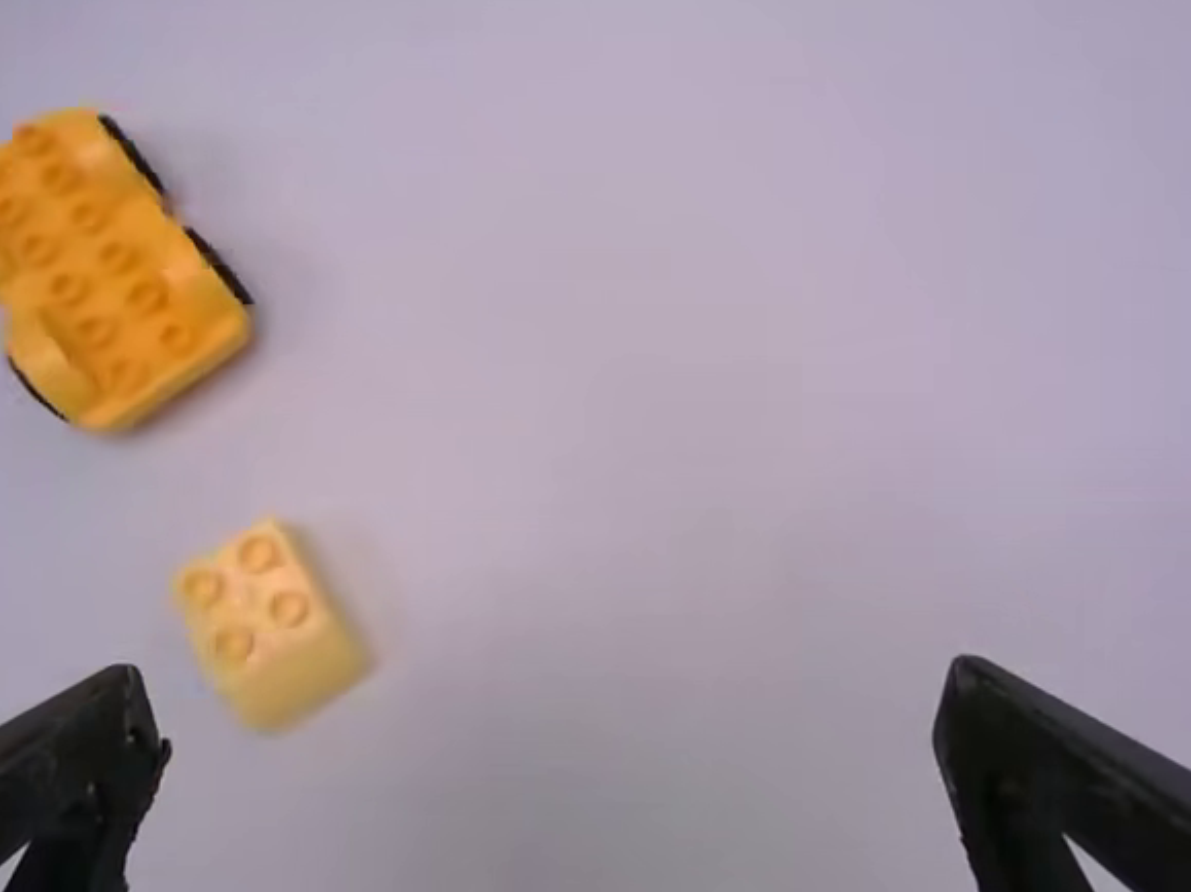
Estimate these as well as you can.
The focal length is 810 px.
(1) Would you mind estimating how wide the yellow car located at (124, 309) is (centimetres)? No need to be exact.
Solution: 5 centimetres
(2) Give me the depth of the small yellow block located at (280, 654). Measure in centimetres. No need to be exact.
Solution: 20 centimetres
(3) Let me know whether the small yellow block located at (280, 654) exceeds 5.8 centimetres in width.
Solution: no
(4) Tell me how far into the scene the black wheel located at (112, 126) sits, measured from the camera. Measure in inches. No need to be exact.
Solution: 9 inches
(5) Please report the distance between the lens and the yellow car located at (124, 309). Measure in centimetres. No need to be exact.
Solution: 22 centimetres
